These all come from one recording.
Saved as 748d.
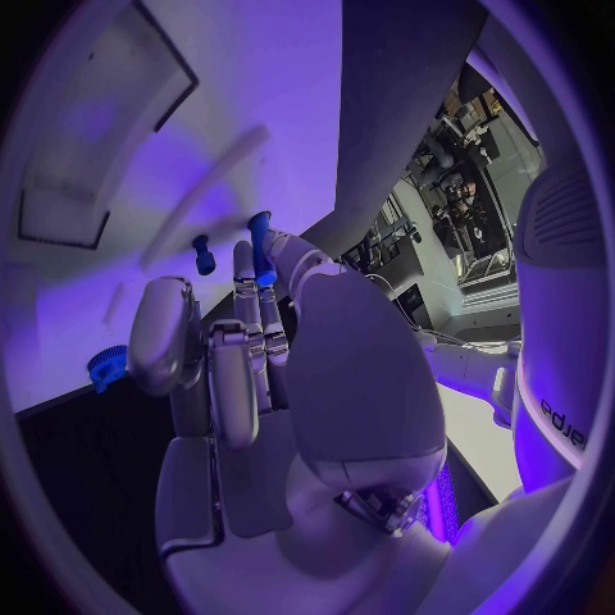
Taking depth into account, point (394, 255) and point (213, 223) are 152.4 cm apart.
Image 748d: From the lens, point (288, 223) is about 18.1 cm away.
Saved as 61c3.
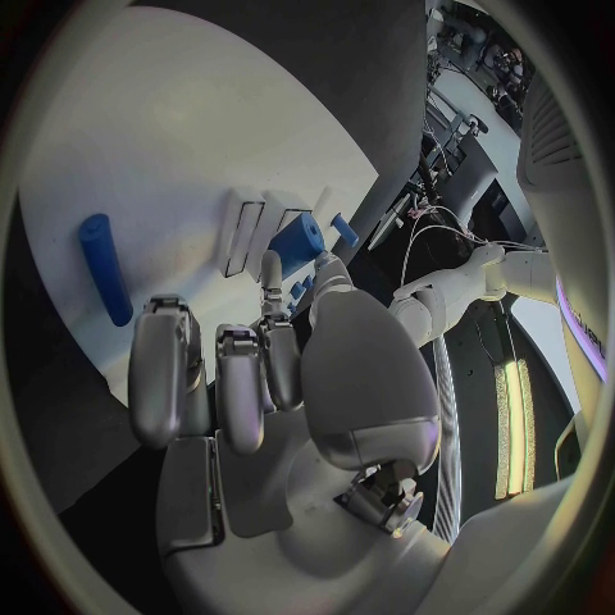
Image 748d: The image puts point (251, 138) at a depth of 7.3 cm.
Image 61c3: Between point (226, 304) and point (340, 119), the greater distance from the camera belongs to point (226, 304).
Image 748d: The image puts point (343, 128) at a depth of 10.4 cm.
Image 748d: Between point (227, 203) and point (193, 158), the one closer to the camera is point (193, 158).
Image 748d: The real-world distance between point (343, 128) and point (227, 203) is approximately 9.9 cm.
